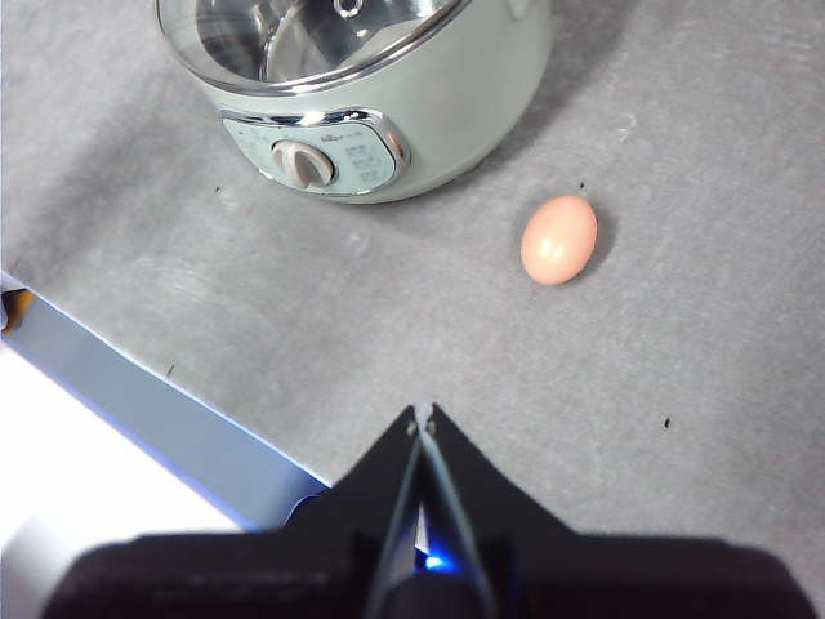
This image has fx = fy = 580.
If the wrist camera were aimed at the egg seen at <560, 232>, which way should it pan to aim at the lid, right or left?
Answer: left
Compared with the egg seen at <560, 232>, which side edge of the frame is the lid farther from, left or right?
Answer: right
